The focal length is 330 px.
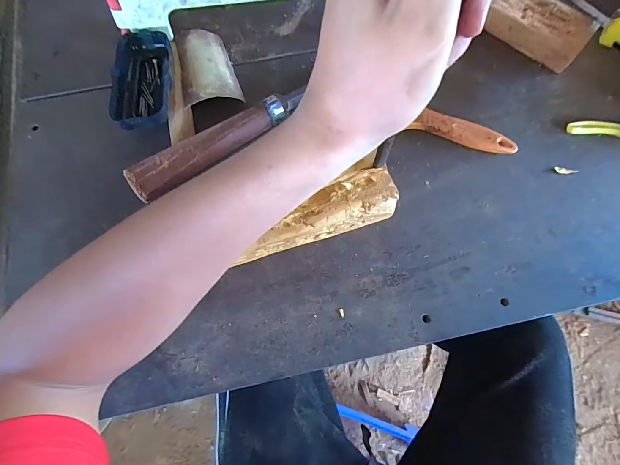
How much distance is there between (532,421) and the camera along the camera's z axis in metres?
0.447

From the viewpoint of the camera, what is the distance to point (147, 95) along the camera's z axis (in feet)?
1.139

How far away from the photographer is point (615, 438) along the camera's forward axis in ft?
2.985

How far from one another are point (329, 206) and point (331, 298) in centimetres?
8.0

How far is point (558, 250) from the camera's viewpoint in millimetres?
299

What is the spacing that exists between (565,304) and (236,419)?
1.184 ft

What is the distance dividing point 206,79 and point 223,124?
0.065 metres

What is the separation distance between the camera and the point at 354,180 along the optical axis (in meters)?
0.276

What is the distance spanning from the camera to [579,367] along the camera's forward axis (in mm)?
970

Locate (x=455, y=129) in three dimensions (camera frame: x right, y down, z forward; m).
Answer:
(0.142, -0.101, 0.325)

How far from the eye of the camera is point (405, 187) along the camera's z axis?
1.039ft

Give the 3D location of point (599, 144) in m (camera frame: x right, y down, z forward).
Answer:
(0.288, -0.088, 0.330)

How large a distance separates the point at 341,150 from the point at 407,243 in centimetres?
16.3

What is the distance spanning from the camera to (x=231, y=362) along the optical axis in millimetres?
270

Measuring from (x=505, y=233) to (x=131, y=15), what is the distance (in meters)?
0.422

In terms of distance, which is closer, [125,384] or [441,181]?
[125,384]

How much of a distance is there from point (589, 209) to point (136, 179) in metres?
0.416

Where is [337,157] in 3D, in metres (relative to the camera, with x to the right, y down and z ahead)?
(0.014, -0.038, 0.167)

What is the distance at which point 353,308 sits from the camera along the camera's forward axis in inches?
11.15

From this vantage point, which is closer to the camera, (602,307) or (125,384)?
(125,384)

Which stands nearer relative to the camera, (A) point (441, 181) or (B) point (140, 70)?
(A) point (441, 181)

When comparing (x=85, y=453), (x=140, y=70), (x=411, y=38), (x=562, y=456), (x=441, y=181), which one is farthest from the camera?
(x=562, y=456)

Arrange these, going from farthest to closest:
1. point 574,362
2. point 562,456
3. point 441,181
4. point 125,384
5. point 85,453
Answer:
1. point 574,362
2. point 562,456
3. point 441,181
4. point 125,384
5. point 85,453
